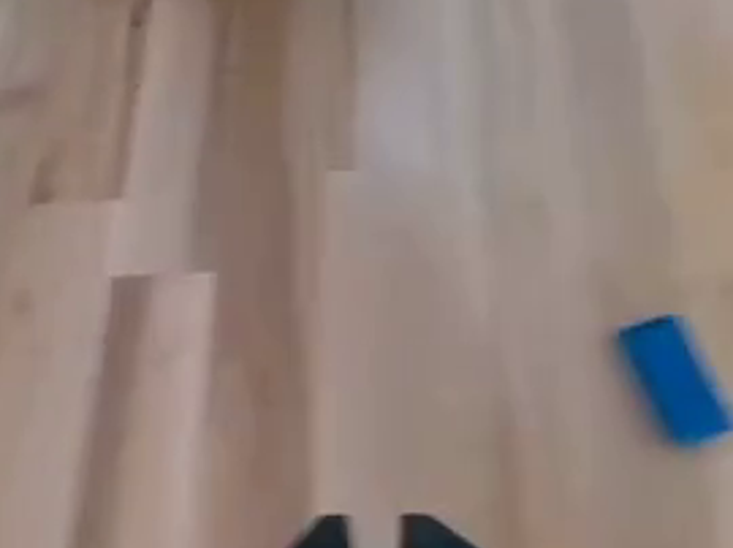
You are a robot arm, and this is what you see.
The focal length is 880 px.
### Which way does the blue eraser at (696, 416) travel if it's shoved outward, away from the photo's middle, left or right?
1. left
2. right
2

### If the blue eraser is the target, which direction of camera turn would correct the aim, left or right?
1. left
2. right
2

